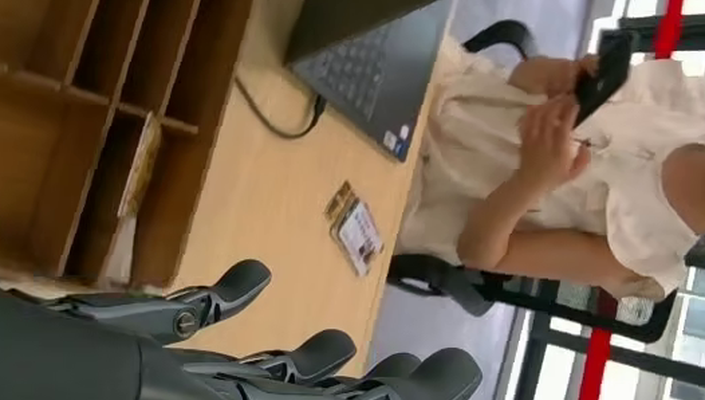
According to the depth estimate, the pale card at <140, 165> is 11.9 inches from the camera.
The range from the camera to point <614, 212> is 34.0 inches.
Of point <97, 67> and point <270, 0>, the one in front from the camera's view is point <97, 67>.
